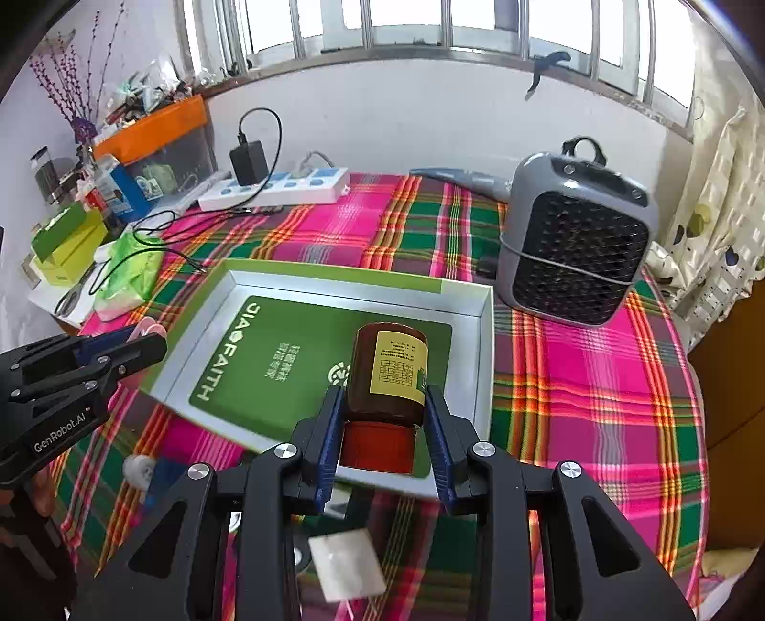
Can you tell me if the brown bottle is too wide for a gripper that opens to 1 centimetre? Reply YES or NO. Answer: YES
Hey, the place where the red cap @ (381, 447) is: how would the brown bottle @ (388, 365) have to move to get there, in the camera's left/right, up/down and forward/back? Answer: 0.3 centimetres left, then 2.6 centimetres down, then 1.3 centimetres back
